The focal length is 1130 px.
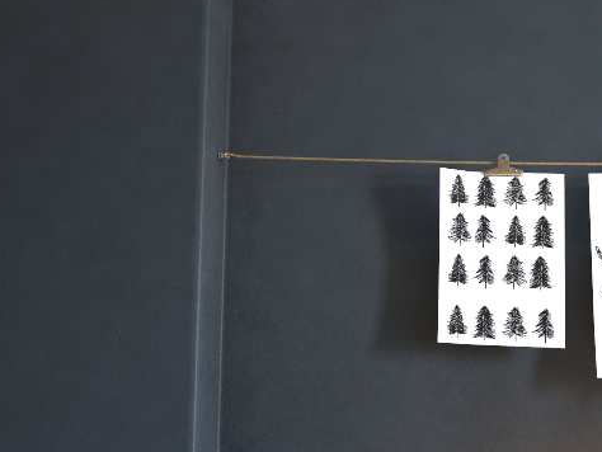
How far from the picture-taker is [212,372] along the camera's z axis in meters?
3.61

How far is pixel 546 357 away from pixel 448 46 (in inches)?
43.0

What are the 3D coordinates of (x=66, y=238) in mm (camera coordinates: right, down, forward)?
(-734, 38, 3558)

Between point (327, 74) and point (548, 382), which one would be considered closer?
point (548, 382)

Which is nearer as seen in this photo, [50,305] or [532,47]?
[50,305]

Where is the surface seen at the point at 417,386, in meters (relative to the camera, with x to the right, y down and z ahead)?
(0.37, 0.51, 3.60)

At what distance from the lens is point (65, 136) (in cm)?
362

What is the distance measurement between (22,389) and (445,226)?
55.5 inches

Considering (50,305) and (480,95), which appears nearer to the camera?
(50,305)

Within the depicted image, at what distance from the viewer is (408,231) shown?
12.1ft

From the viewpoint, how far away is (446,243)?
3.58m

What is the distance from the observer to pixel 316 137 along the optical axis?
381 centimetres

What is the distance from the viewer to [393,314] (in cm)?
366

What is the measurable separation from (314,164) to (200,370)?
2.67 feet

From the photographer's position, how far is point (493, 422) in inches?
140

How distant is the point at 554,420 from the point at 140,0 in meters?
1.89

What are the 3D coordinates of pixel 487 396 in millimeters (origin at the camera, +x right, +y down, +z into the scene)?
(591, 542, 3561)

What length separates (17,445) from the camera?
3454mm

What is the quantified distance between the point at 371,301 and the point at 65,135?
1122mm

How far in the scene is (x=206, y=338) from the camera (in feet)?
11.6

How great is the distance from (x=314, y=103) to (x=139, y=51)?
616 millimetres
